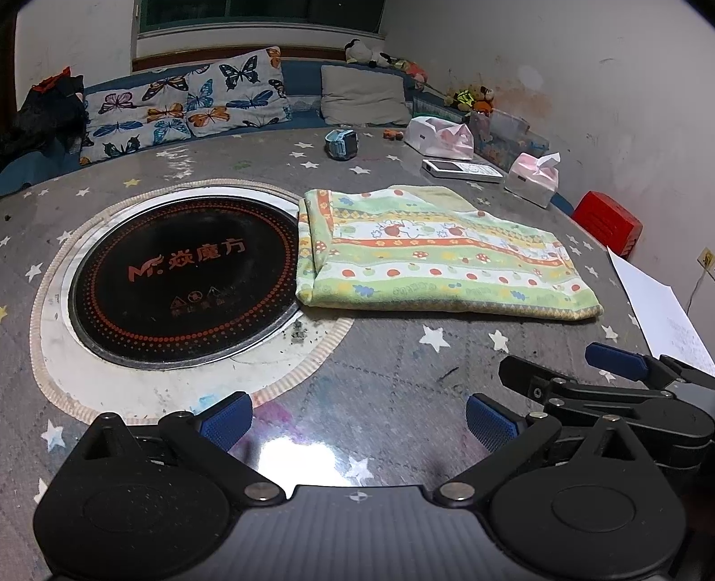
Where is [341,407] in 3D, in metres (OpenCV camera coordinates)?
(-0.010, 0.071, 0.196)

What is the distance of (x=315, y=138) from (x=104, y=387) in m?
0.52

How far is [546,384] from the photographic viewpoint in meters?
0.15

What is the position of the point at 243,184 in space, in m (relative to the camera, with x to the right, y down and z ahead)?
(-0.142, -0.135, 0.390)

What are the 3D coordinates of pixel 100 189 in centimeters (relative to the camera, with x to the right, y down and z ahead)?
(-35.9, -15.0, 35.3)

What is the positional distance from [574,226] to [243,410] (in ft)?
1.98

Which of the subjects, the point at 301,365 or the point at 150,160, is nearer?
the point at 301,365

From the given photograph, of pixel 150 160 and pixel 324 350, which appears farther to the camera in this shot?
pixel 150 160

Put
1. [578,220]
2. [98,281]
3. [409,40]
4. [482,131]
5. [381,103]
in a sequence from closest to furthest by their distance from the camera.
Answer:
1. [98,281]
2. [578,220]
3. [482,131]
4. [381,103]
5. [409,40]

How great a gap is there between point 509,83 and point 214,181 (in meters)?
2.10

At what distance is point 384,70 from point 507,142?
3.392ft

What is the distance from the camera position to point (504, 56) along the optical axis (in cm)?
162.4

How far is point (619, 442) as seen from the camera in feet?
0.23

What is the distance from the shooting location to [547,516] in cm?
4.4

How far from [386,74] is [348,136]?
193.8 centimetres

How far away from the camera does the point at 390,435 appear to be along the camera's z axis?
0.19 metres

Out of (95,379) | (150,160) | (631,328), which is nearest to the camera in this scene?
(95,379)

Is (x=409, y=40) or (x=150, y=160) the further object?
(x=409, y=40)

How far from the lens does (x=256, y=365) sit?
209 millimetres

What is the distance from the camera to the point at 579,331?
11.39 inches

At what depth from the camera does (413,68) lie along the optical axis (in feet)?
7.01

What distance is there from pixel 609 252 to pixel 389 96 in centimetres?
198.2

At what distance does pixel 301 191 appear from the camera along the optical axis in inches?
15.36
